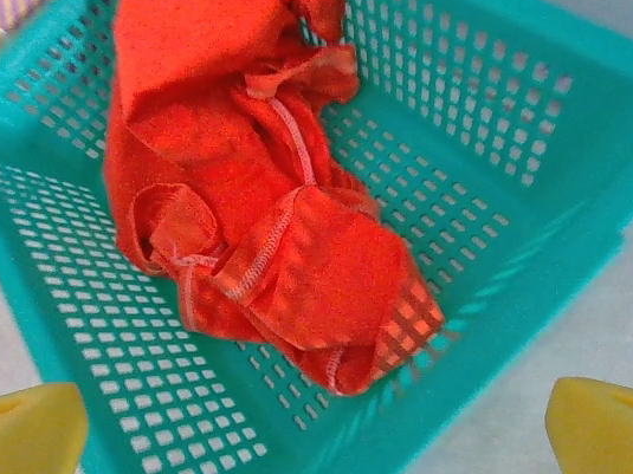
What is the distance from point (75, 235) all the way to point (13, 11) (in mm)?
170

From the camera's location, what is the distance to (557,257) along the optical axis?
0.504 ft

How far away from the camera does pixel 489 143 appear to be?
0.253 meters

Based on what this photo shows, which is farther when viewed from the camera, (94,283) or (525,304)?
(94,283)

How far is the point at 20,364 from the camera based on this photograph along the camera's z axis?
0.349 metres

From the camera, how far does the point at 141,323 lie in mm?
270

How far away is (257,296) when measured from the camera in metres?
0.246

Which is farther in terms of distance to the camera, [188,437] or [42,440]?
[188,437]

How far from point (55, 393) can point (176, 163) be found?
24.5 cm

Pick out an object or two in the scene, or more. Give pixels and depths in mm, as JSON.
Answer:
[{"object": "t-shirt", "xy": [253, 181], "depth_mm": 296}, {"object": "basket", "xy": [502, 98], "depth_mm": 223}]

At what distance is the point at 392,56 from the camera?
0.273 m

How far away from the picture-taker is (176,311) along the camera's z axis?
0.303m

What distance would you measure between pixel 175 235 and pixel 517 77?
0.209 metres

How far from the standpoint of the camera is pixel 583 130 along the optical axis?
0.626 ft

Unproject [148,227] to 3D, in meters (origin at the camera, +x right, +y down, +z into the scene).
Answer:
(-0.115, -0.006, 0.316)

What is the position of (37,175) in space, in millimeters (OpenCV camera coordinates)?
(-201, -44, 328)

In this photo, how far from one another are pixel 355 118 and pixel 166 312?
0.588 feet

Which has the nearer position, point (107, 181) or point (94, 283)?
point (94, 283)
